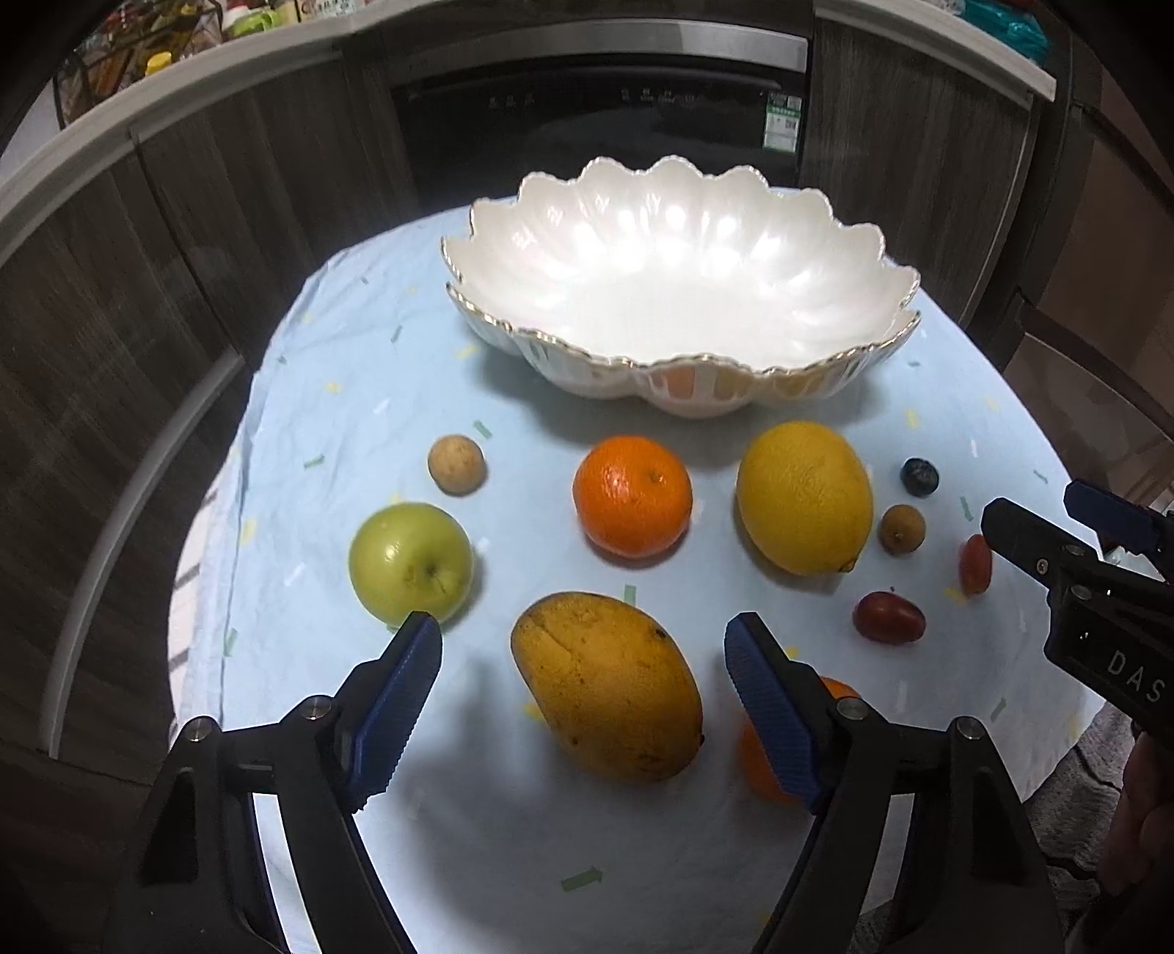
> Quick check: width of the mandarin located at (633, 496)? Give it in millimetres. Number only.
45
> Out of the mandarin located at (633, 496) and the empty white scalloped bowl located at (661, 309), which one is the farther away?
empty white scalloped bowl
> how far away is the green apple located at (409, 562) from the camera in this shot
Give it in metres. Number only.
0.144
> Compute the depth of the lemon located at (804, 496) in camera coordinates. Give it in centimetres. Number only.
14.0
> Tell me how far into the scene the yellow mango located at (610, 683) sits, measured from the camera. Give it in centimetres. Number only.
12.3
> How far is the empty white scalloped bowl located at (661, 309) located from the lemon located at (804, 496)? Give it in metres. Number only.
0.178
